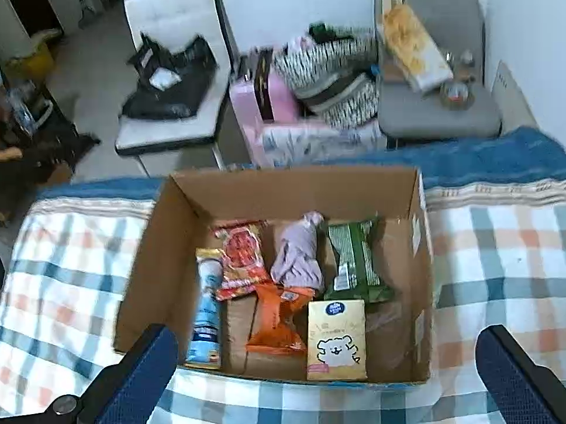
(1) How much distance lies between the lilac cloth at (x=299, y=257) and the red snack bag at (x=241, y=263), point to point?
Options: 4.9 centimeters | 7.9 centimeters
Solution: 7.9 centimeters
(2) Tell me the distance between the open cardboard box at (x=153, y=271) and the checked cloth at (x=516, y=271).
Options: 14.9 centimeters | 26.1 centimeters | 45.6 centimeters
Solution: 45.6 centimeters
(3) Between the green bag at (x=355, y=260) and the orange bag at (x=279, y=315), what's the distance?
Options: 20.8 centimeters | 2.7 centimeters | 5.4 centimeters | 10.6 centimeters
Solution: 10.6 centimeters
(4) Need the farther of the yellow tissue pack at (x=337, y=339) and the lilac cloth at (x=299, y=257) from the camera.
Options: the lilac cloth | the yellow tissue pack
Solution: the lilac cloth
